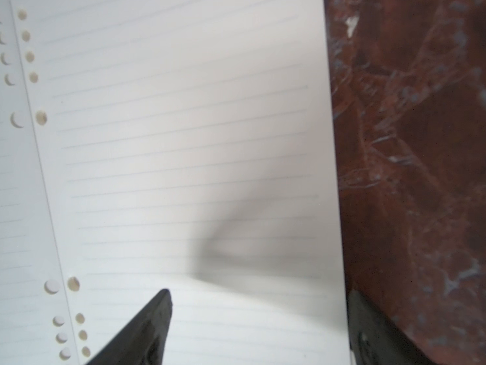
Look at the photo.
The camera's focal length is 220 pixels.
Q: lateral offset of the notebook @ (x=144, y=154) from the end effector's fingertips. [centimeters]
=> 5.5 centimeters left
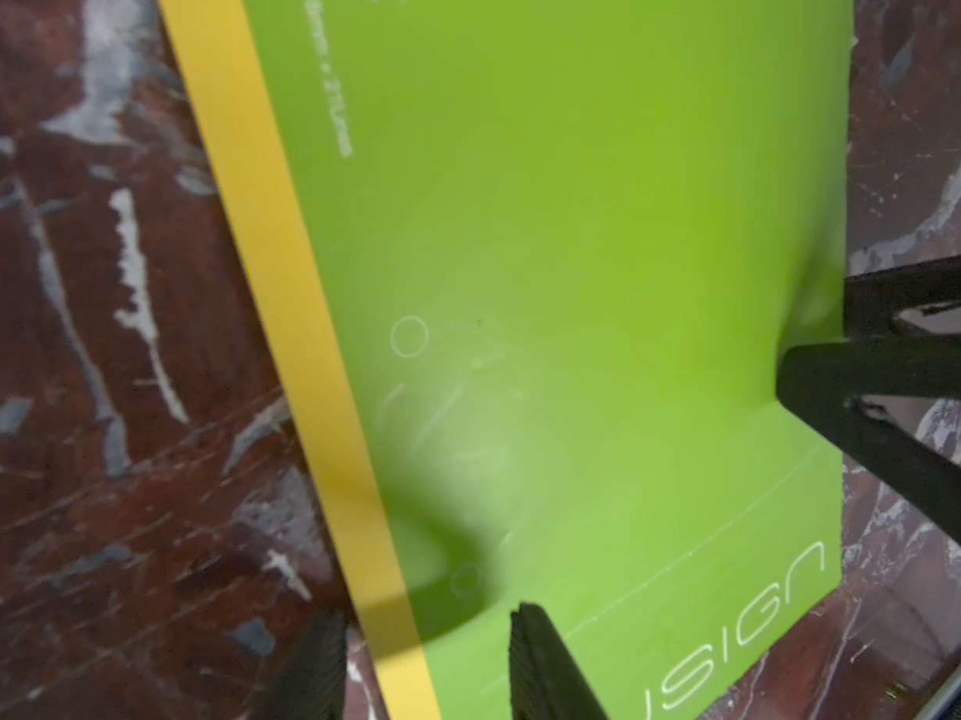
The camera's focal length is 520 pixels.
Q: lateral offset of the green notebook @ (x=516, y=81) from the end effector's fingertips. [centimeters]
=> 1.5 centimeters right
